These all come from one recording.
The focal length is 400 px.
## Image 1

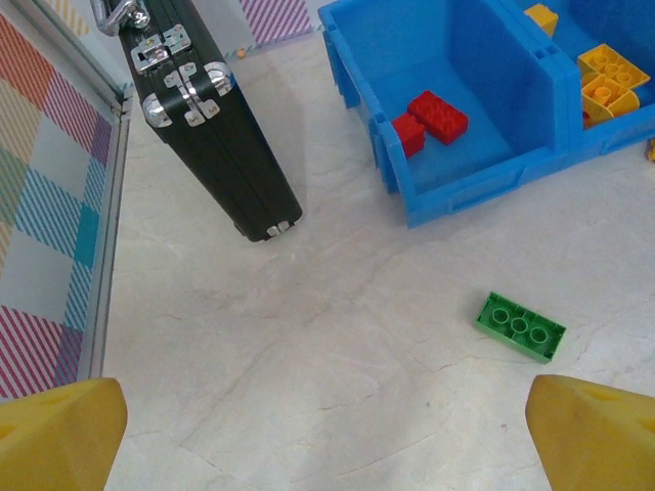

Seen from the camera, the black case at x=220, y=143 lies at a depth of 29.5cm.
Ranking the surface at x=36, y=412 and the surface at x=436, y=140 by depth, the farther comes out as the surface at x=436, y=140.
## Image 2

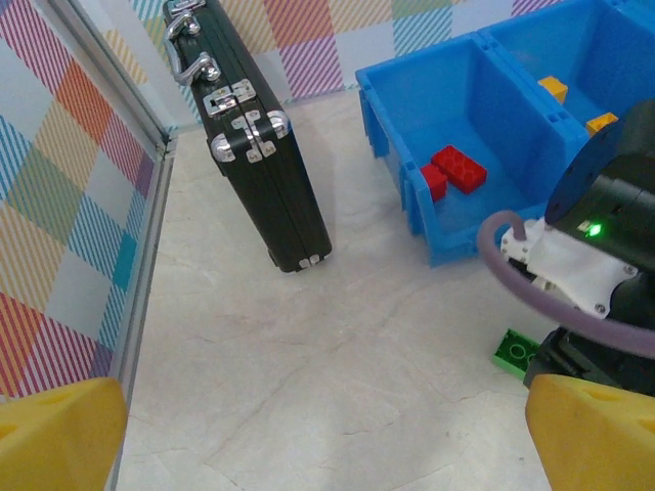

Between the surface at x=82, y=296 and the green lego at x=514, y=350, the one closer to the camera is the green lego at x=514, y=350.
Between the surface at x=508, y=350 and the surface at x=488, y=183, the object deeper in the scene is the surface at x=488, y=183.
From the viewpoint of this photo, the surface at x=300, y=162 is 34.1cm away.
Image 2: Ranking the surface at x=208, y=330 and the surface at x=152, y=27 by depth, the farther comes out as the surface at x=152, y=27.
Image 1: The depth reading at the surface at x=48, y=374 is 43.5cm.
